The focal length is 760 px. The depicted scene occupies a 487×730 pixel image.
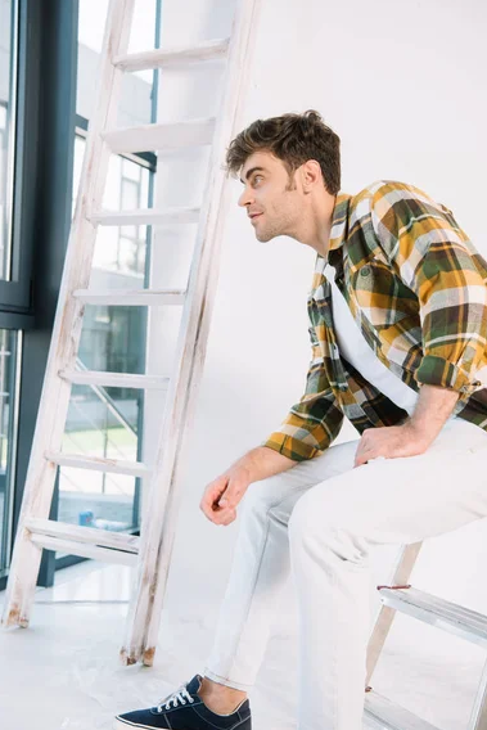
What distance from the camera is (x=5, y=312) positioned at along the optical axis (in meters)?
2.43

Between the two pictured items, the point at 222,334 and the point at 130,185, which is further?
the point at 130,185

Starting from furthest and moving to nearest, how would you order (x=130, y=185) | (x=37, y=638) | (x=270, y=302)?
1. (x=130, y=185)
2. (x=270, y=302)
3. (x=37, y=638)

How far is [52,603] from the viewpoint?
241 centimetres

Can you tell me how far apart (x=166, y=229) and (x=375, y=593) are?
1374 millimetres

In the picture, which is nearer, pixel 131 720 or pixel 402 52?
pixel 131 720

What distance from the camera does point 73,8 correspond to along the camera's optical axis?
254cm

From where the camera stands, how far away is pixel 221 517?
1.61 metres

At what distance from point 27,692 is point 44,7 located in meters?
2.13

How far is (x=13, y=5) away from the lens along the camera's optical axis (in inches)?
99.7

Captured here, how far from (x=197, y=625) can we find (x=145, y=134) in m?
1.51

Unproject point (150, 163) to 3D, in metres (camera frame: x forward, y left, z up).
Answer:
(3.20, 0.39, 0.84)

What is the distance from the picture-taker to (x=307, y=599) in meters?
1.29

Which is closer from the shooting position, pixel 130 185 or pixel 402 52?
pixel 402 52

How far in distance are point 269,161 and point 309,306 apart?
33 cm

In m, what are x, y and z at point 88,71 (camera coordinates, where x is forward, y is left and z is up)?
(2.99, 0.61, 1.15)

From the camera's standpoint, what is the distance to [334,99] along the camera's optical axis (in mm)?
2409

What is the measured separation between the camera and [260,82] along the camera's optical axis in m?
2.52

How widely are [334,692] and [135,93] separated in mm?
2678

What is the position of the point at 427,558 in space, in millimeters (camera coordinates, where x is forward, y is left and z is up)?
(2262, -543, -571)

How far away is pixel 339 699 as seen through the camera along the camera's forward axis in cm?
126

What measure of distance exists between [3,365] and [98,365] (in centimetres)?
77

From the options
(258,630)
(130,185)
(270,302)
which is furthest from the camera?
(130,185)
